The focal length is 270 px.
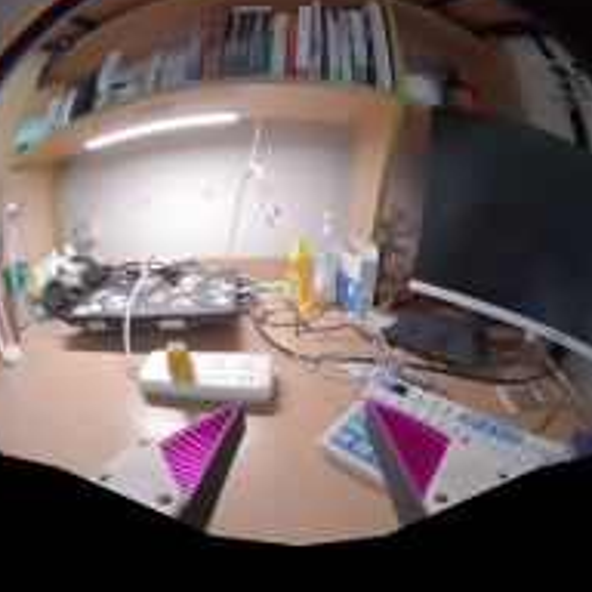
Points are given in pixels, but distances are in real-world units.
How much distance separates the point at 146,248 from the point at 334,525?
0.899 m

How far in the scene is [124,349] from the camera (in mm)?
392

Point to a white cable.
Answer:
(127, 322)

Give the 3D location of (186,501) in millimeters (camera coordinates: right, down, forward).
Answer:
(-36, 66, 62)

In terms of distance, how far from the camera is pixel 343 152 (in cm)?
76.5

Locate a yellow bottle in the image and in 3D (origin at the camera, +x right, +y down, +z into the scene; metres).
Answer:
[300, 275], at (0.009, -0.041, 0.552)

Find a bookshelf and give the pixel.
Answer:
(217, 87)

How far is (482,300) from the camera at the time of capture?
0.370 meters

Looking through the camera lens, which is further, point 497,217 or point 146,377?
point 497,217

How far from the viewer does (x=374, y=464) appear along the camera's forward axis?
209 mm

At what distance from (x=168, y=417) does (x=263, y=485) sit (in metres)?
0.145

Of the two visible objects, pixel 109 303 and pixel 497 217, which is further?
pixel 109 303

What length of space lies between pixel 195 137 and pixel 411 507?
91.2 cm

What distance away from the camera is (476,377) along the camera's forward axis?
13.71 inches

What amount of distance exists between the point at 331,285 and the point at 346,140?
495 mm

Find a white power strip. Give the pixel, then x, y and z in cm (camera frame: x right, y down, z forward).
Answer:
[208,371], at (-11.3, 9.6, 32.5)

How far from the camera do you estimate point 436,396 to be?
270 millimetres

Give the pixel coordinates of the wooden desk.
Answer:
(78,420)

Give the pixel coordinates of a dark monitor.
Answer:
(504, 229)

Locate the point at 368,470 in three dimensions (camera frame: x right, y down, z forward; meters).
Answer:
(0.067, 0.160, 0.204)

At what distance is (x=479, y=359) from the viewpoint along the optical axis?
34.3 cm

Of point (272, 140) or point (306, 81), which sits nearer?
point (306, 81)

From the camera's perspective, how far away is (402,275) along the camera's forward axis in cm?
58.8
